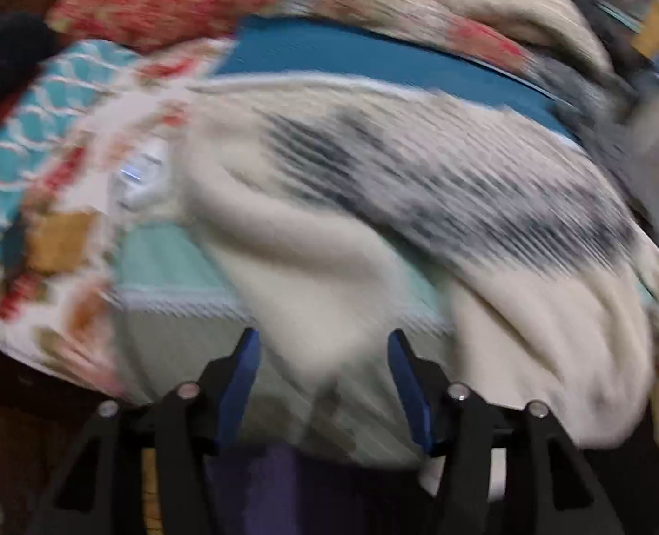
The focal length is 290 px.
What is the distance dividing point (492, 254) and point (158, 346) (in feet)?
1.08

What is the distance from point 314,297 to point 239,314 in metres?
0.06

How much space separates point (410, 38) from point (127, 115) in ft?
2.12

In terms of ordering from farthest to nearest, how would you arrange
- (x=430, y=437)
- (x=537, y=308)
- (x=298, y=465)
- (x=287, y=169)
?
(x=287, y=169) > (x=537, y=308) > (x=298, y=465) > (x=430, y=437)

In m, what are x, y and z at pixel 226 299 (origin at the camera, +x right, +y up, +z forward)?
(-0.084, -0.026, 0.224)

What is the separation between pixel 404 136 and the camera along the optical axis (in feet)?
1.08

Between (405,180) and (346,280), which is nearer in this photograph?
(346,280)

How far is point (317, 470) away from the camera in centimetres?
17.8

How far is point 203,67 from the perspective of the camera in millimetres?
441

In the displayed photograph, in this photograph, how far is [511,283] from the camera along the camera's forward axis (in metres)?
0.25

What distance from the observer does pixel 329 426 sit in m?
0.19

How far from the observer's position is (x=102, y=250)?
242 millimetres

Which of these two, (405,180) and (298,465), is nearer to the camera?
(298,465)

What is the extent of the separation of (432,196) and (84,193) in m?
0.45

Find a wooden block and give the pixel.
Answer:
[57, 244]

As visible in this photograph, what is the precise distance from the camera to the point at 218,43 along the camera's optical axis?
49.3 cm

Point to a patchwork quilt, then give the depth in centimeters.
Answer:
(169, 253), 24.5 centimeters

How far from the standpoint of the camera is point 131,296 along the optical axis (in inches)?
8.74

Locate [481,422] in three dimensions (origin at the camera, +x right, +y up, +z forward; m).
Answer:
(0.041, -0.042, 0.061)
